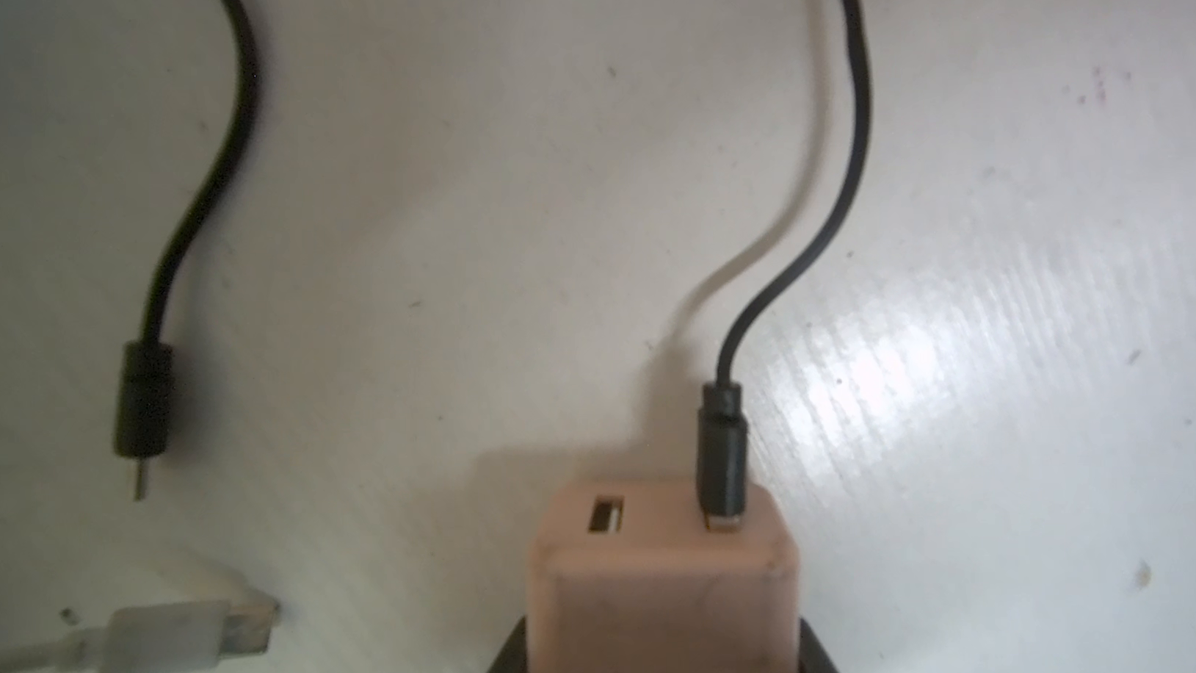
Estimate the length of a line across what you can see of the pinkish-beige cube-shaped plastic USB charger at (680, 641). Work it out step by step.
Actual size ≈ 3.9 cm
Edges: (526, 641), (799, 641)
Apparent size = 799 - 526 = 273 px
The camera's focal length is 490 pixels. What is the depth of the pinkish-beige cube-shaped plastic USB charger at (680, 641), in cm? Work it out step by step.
Distance from the camera = focal length · actual size / apparent size = 490 · 3.9 / 273 = 7.0 cm
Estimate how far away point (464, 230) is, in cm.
8.1
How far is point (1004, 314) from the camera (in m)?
0.085
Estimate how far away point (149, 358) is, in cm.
8.0
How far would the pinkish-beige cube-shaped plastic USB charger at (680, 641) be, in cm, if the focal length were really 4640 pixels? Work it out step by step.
Distance from the camera = focal length · actual size / apparent size = 4640 · 3.9 / 273 = 66.3 cm
